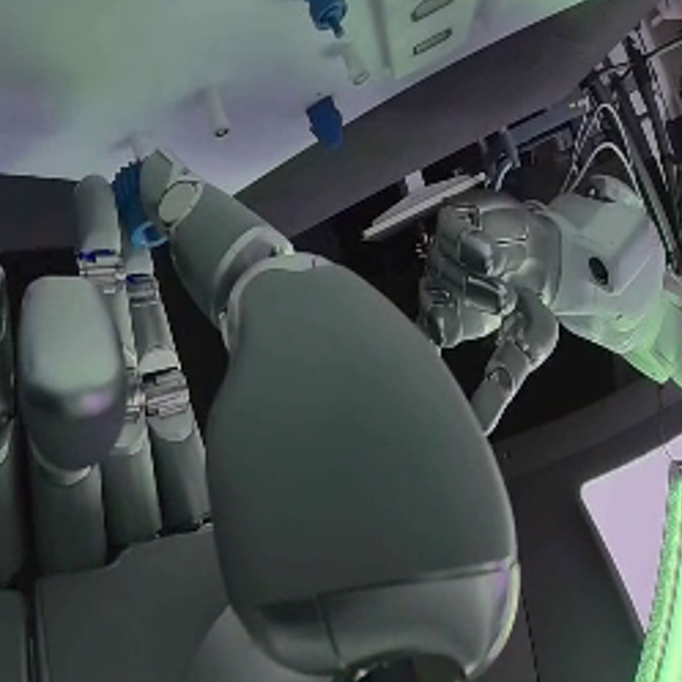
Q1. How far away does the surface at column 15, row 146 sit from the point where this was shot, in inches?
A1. 3.8 inches

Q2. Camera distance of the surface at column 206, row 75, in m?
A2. 0.135 meters

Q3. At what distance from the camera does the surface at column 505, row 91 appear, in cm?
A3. 39.0 centimeters

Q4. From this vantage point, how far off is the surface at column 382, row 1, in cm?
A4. 13.5 centimeters

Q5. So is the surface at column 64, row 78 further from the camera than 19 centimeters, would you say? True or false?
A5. false

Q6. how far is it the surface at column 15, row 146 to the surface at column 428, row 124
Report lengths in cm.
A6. 40.2 centimeters

